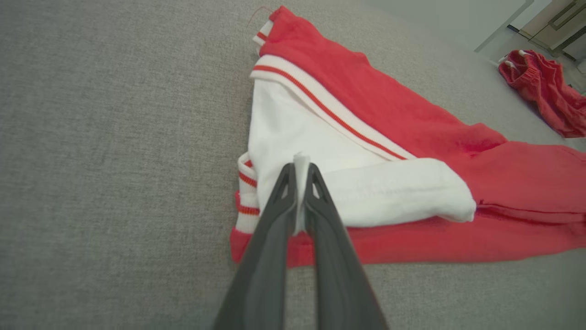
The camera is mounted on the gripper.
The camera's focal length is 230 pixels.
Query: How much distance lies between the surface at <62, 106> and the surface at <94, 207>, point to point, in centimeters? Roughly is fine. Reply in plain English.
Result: Estimated: 6 cm.
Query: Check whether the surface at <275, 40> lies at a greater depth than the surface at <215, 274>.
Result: yes
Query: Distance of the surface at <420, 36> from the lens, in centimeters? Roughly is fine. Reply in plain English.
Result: Close to 32 cm.
